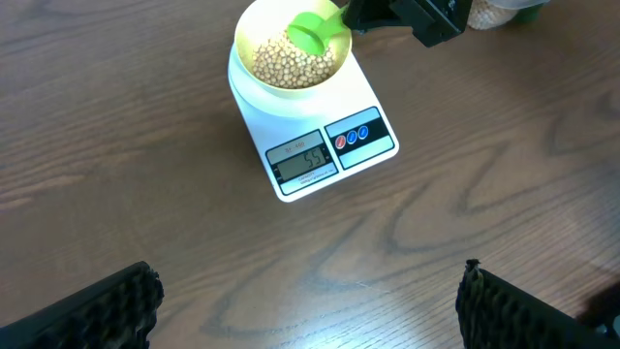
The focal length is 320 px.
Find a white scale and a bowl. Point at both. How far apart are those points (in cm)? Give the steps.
White scale: pixel (324, 136), depth ≈ 35.8 cm
Bowl: pixel (267, 15), depth ≈ 33.9 cm
Gap across the image ≈ 14.2 cm
Depth gap = 35.8 − 33.9 = 1.9 cm
Straight-line distance = √(gap across the image² + depth gap²) = √(14.2² + 1.9²) = 14.3 cm
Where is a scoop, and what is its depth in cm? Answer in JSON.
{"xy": [311, 30], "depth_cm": 30.9}
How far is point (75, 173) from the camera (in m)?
0.362
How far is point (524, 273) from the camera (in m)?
0.345
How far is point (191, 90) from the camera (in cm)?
39.1
